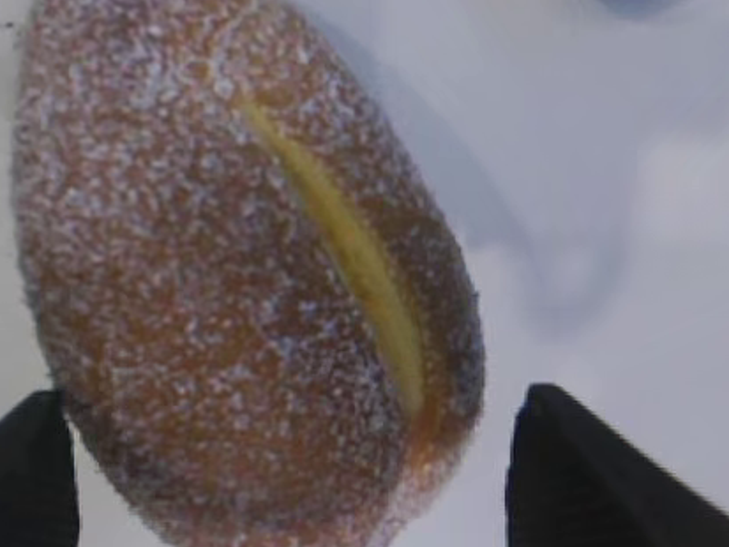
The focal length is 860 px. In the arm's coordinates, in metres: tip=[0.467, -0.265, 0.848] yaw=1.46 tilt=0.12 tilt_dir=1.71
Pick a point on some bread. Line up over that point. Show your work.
Bread: pixel (242, 254)
Going straight down, the gripper lands at: (289, 412)
Error right in the picture ≈ -0.006 m
Error up in the picture ≈ 0.025 m
Picture right, in the arm's axes = (cos(yaw), sin(yaw)) = (cos(1.46), sin(1.46)) = (0.111, 0.994)
Picture up, in the arm's axes = (-sin(yaw), cos(yaw)) = (-0.994, 0.111)
Move = error right · picture right + error up · picture up = -0.006 · (0.111, 0.994) + 0.025 · (-0.994, 0.111) = (-0.026, -0.003) m
Goal = tip + move = (0.467, -0.265) + (-0.026, -0.003) = (0.441, -0.268) m
Length of the move = √((-0.026)² + (-0.003)²) = 0.026 m
Lined up to begin with (within 0.02 m)? 0.026 ≥ 0.02, so no
